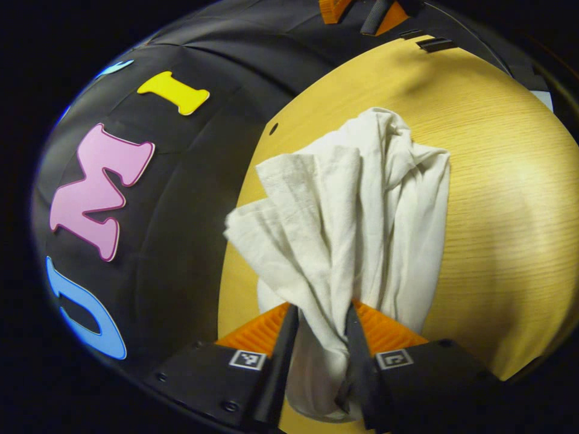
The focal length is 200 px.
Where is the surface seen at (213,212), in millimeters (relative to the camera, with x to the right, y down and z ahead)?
(-197, -14, 473)

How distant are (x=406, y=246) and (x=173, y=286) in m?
0.501

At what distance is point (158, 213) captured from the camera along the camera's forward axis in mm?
372

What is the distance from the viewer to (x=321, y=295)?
0.119m

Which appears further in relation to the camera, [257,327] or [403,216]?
[403,216]

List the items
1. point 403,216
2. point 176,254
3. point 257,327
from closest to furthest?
point 257,327, point 403,216, point 176,254

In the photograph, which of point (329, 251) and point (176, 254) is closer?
point (329, 251)

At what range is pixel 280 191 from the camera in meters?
0.136

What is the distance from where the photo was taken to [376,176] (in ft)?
0.410

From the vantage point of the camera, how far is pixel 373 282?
0.117 meters

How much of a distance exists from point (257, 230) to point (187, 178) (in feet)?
1.315

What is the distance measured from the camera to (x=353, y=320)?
9.3 cm

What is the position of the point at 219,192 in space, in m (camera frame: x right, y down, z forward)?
(-0.188, -0.073, 0.490)

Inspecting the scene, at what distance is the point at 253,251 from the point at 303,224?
0.042 meters

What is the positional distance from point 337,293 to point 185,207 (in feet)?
1.396

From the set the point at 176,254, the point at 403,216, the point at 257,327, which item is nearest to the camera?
the point at 257,327

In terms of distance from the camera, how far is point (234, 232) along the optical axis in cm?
14.1

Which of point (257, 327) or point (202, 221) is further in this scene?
point (202, 221)

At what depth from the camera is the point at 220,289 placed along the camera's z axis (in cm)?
49.6

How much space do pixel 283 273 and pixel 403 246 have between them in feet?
0.295

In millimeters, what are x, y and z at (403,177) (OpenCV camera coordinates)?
(89, -37, 130)

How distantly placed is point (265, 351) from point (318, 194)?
0.392 feet

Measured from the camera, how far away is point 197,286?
44.7cm
